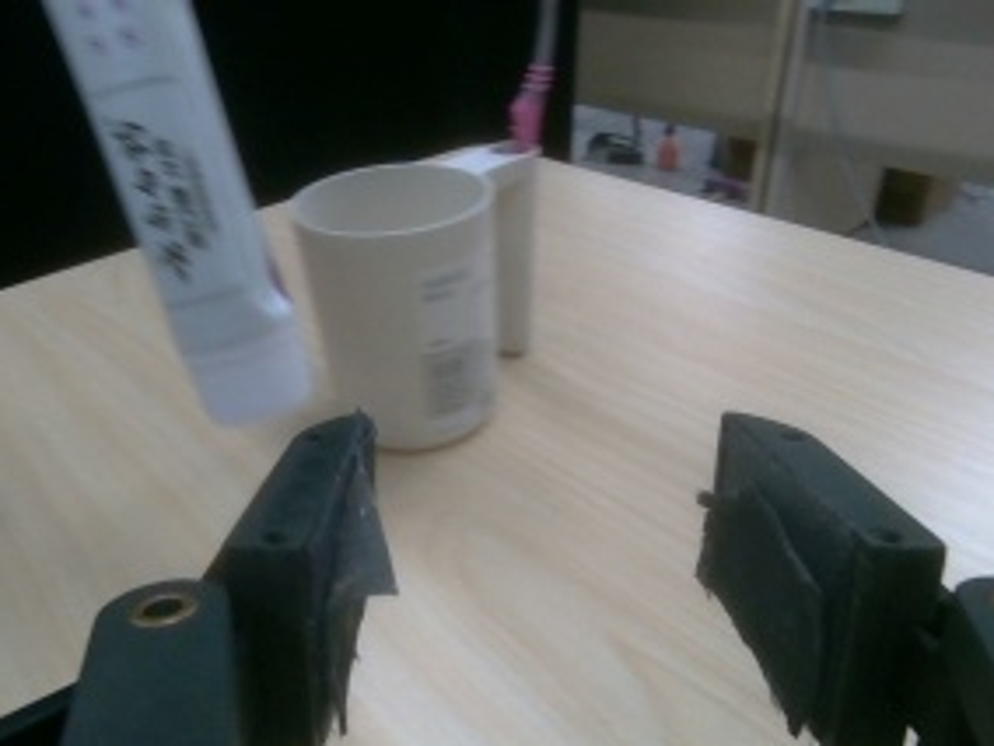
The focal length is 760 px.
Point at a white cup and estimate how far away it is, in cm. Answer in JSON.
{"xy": [400, 316], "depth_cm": 27.3}
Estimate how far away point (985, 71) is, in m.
1.316
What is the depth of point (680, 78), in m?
1.708
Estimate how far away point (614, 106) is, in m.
1.879
